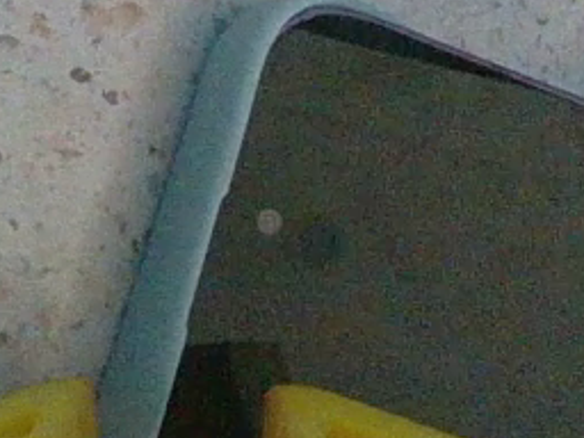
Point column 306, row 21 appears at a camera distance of 11.3 cm.
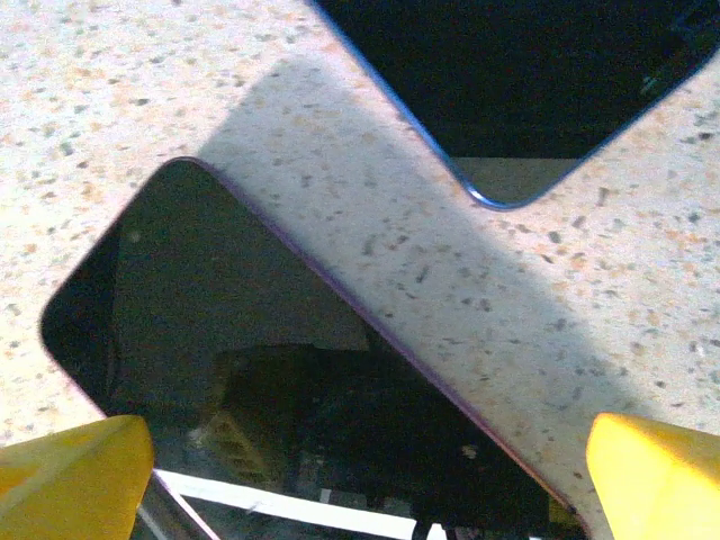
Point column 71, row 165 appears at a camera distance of 13.3 cm.
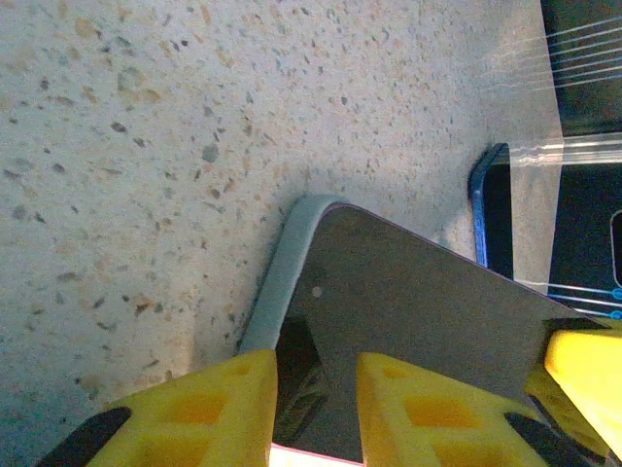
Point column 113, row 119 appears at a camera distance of 7.5 cm.
